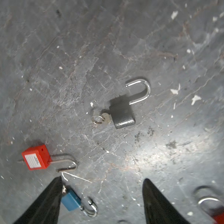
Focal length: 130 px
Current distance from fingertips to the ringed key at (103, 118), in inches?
roughly 4.0 inches
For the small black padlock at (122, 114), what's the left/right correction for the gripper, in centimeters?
Approximately 2.9 centimeters to the right.
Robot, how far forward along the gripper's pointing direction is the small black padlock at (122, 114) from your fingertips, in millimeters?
86 millimeters forward.
